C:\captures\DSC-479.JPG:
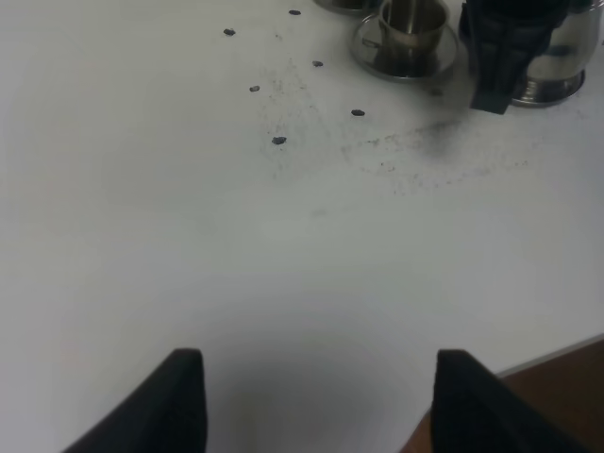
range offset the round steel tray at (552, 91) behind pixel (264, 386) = 12.3 cm
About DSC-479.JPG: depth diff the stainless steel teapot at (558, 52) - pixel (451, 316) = 8.1 cm
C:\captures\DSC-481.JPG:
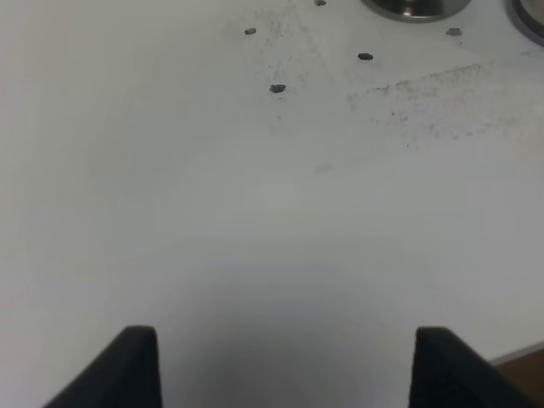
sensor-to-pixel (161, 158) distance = 41.6 cm
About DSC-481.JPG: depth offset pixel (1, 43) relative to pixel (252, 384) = 14.7 cm
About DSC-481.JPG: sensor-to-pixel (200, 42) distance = 47.1 cm
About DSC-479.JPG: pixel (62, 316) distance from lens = 36.6 cm
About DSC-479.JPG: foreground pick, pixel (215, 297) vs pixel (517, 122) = pixel (215, 297)
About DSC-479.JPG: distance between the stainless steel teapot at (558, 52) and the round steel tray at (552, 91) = 3.3 cm
